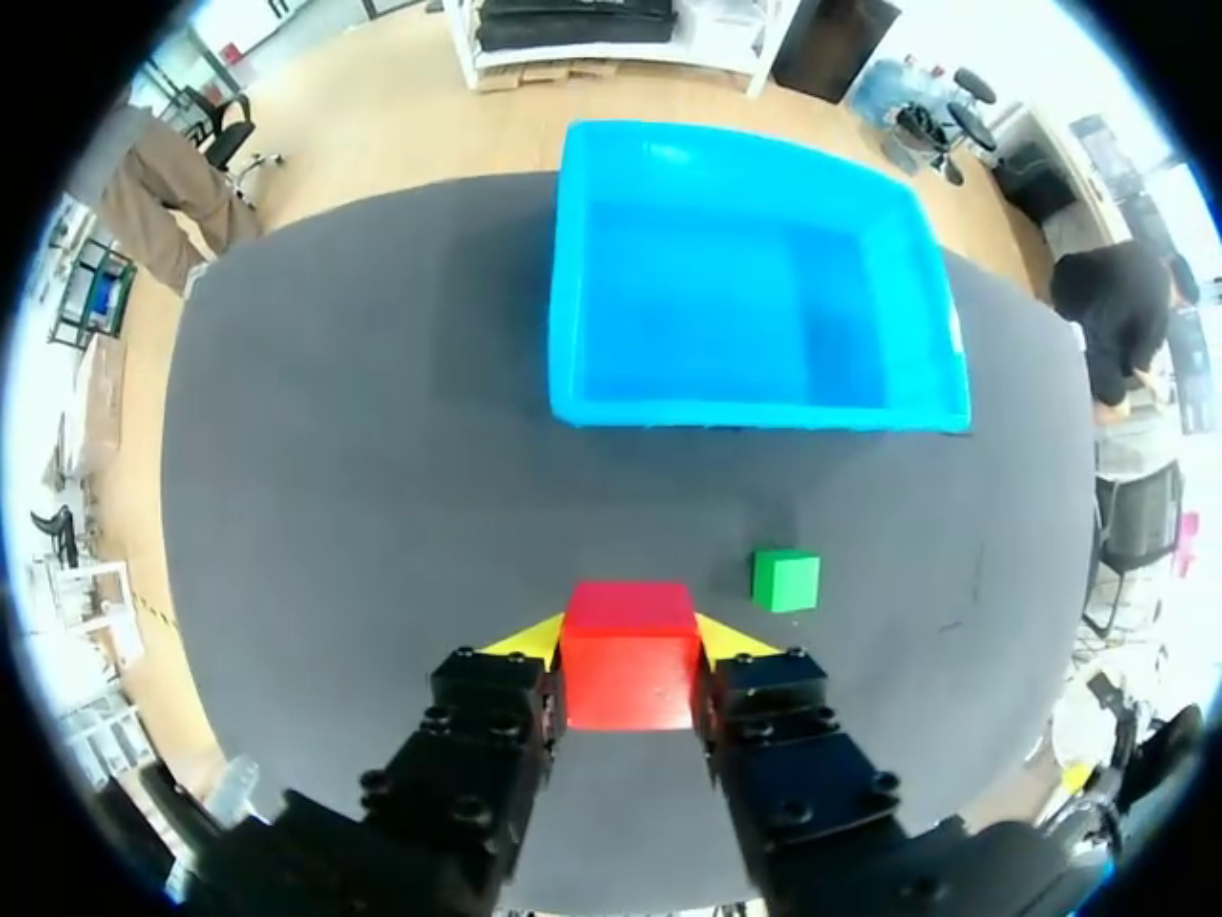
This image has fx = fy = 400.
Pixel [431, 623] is 0.00 m above the table.
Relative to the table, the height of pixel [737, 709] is 0.15 m.
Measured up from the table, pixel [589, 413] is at 0.07 m.
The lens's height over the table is 0.22 m.
